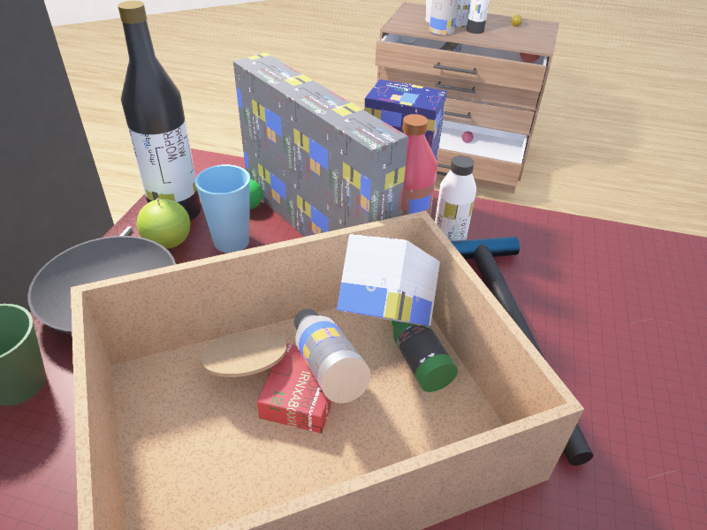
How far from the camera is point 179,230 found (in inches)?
30.78

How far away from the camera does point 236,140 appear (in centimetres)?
230.9

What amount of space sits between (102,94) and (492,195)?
179.0 cm

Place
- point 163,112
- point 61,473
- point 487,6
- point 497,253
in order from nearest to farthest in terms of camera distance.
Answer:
point 61,473 < point 163,112 < point 497,253 < point 487,6

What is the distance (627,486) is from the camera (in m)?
0.563

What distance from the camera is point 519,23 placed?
198.5cm

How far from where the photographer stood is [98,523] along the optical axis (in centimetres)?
41.8

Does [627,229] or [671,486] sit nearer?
[671,486]

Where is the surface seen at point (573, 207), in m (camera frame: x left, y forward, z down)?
(-0.778, 2.024, -0.204)

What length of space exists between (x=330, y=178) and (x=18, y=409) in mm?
432

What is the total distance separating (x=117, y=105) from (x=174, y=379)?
2.200m

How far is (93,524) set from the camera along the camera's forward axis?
403mm

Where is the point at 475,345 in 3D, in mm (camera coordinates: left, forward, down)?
(-134, 627, 88)

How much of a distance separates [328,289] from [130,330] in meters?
0.231

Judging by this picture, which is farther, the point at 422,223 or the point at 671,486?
the point at 422,223

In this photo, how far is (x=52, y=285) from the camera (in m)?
0.720

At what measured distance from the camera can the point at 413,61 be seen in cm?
189.9
